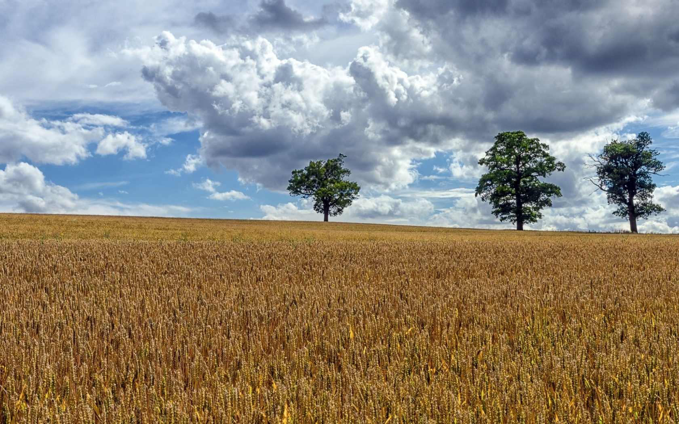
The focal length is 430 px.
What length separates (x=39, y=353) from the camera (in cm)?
373

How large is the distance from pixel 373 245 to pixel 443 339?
1201 cm

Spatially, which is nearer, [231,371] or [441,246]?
[231,371]

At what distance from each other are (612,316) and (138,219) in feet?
155

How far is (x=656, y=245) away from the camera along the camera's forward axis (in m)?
18.0

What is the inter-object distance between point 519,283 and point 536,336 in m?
3.48

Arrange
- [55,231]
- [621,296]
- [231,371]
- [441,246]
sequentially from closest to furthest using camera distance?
[231,371]
[621,296]
[441,246]
[55,231]

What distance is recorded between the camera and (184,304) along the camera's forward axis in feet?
19.1

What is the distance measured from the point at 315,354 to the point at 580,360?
2.20 metres

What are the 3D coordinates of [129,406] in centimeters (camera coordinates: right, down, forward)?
(-133, 123, 274)

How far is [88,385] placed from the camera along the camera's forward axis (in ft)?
10.8

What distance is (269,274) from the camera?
8.48 m

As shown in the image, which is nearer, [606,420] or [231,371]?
[606,420]

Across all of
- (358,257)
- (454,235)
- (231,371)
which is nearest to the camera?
(231,371)

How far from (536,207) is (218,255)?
40.4 meters

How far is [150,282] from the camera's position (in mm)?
7602

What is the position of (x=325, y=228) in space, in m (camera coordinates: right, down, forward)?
(-1.31, 1.58, 41.81)

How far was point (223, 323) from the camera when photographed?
15.3 feet

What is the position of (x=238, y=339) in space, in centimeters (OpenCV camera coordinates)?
(-93, 117, 398)

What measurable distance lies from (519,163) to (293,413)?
48.8m

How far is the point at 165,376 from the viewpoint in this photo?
321 centimetres

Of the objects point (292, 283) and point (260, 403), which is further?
point (292, 283)

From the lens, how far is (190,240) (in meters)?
20.8
